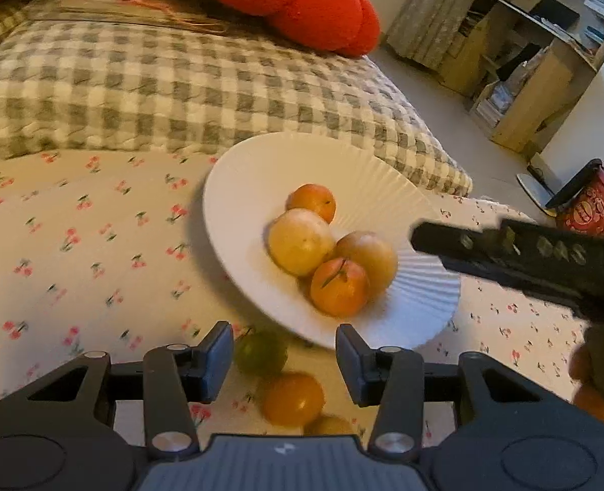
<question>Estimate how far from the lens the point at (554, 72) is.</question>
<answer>1.450 m, roughly.</answer>
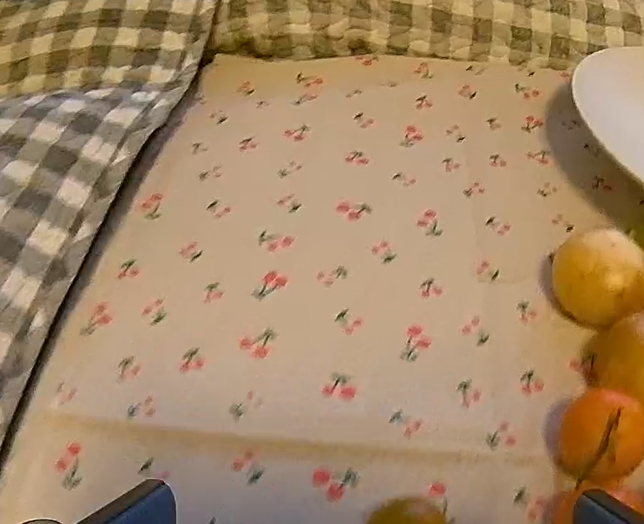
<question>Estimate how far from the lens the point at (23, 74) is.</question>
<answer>0.389 m, roughly.</answer>
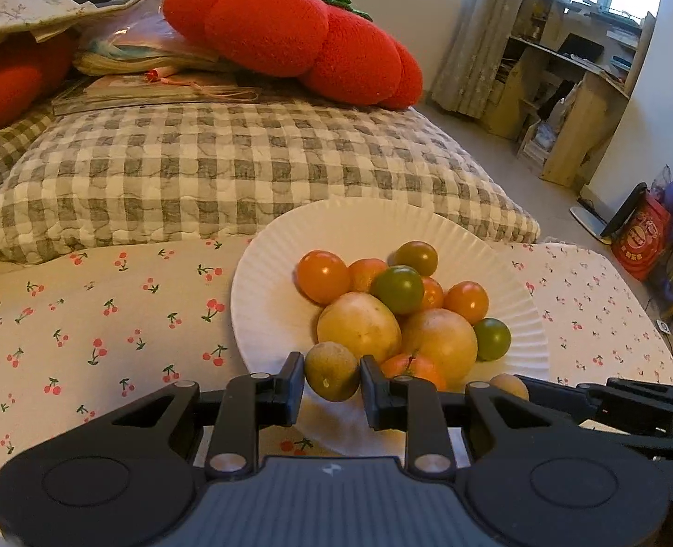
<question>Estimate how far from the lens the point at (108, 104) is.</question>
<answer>0.281 m, roughly.</answer>
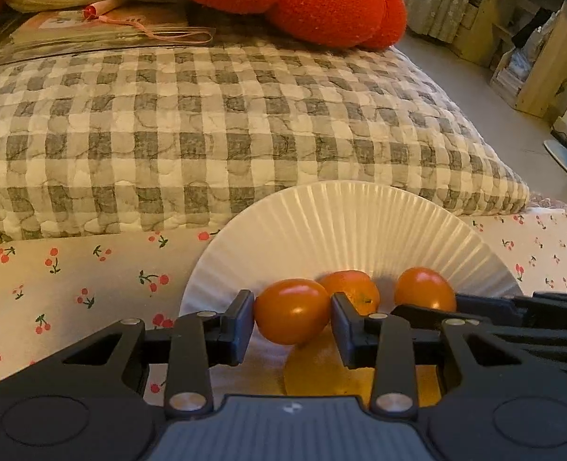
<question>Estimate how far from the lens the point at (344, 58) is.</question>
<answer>0.307 m, roughly.</answer>
